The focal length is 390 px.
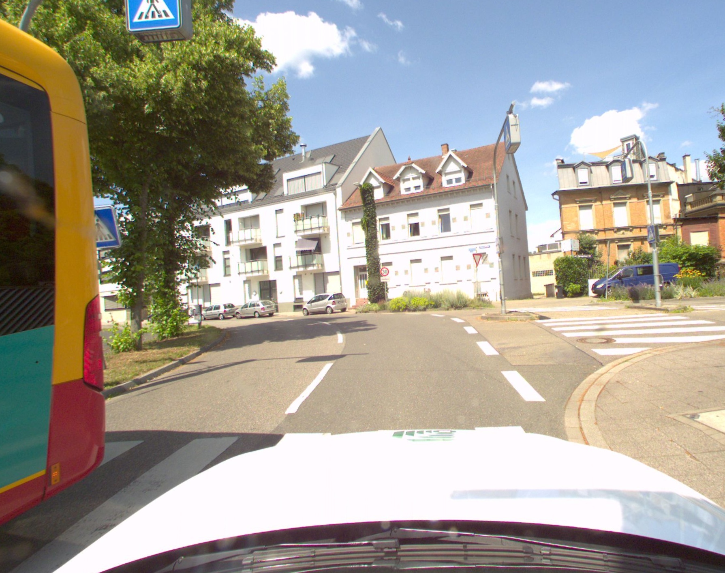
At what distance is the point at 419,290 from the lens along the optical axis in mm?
24489

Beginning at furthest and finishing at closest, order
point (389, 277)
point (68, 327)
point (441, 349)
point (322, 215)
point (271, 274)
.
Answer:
point (271, 274) > point (322, 215) > point (389, 277) > point (441, 349) > point (68, 327)

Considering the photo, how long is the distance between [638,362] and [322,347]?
6919 mm

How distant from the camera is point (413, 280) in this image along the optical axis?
30854 millimetres

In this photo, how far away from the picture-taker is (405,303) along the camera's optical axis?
23.5 metres

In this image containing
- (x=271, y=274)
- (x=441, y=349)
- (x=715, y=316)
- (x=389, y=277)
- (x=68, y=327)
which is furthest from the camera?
(x=271, y=274)

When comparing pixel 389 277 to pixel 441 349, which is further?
pixel 389 277

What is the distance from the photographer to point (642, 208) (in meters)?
27.1

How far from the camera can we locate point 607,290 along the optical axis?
716 inches

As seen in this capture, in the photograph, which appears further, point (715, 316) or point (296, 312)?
point (296, 312)

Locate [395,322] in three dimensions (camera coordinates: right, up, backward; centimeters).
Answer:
(135, -137, -1493)

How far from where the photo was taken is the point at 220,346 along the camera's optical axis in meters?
12.6

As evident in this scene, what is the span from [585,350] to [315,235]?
30.0 m

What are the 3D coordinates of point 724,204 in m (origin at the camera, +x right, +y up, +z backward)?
(26.82, 6.03, -25.47)

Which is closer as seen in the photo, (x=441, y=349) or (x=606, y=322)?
(x=441, y=349)

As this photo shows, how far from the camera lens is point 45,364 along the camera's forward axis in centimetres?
259

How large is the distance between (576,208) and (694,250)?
8232 millimetres

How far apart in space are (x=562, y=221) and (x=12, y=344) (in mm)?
31664

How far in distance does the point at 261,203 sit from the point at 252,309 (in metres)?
11.0

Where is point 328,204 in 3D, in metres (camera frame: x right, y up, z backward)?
(-2.77, 6.98, -34.82)

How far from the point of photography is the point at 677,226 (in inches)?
1040

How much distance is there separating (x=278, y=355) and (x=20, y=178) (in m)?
6.83

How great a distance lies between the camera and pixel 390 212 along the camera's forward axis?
31.7 m
